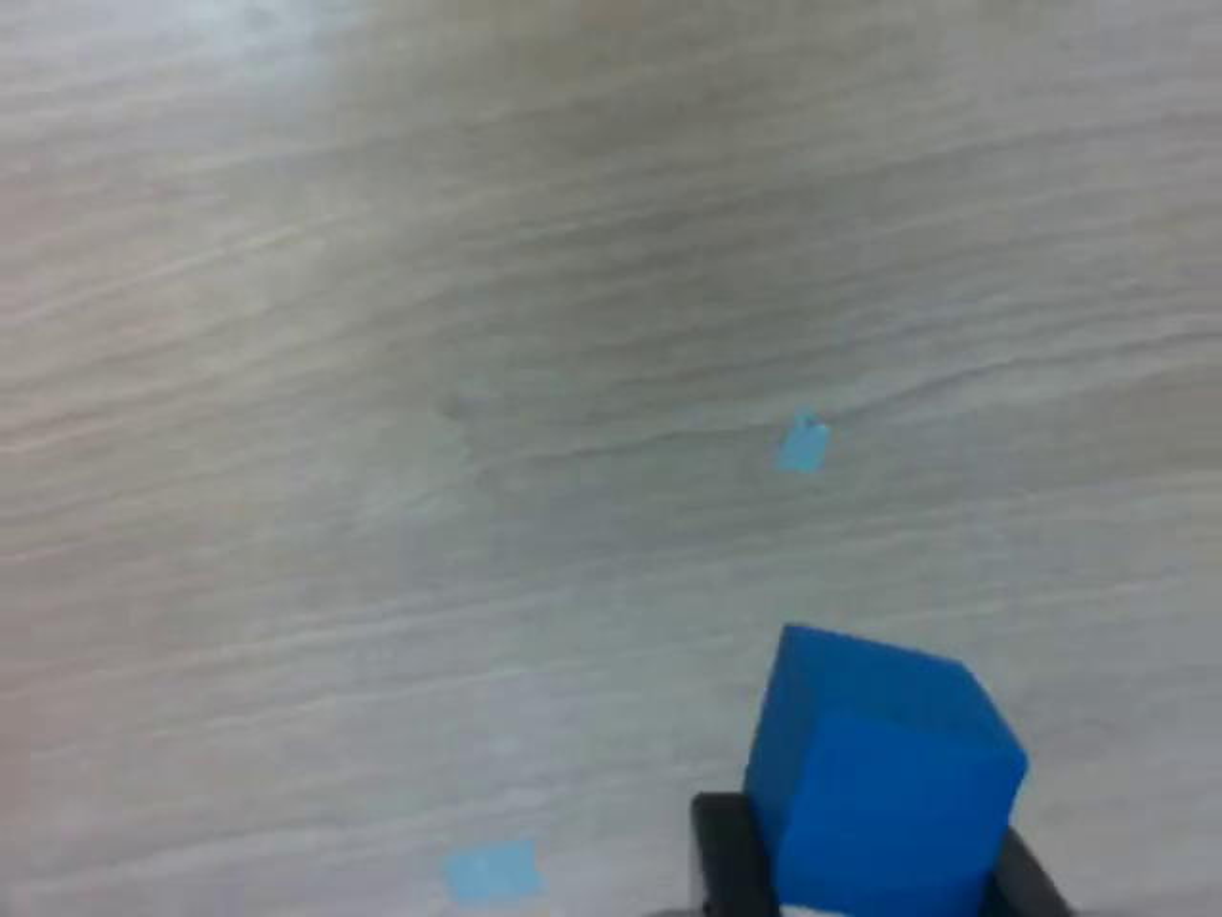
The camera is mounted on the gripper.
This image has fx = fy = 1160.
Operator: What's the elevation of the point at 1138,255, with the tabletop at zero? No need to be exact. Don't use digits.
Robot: Zero millimetres
